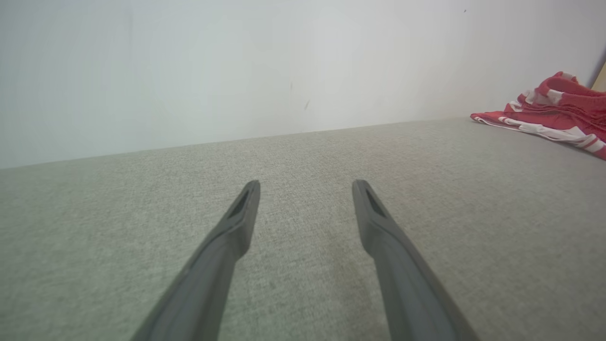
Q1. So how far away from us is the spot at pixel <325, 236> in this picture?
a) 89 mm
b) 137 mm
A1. b

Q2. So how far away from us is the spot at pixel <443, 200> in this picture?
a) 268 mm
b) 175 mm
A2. b

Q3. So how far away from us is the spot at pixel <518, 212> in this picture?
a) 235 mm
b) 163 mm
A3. b

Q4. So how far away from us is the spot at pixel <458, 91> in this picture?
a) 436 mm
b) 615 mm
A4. b

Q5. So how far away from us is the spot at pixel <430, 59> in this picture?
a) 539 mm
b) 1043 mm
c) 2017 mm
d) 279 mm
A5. a

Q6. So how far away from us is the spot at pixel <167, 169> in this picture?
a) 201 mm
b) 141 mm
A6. a

